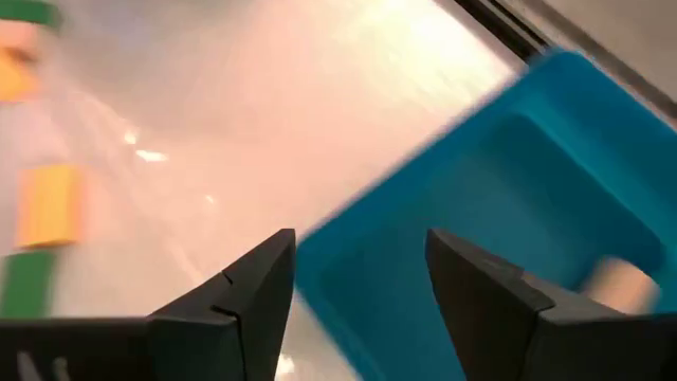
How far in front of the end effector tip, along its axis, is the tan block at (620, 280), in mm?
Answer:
Roughly 93 mm
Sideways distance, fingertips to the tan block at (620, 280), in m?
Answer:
Right 0.177 m
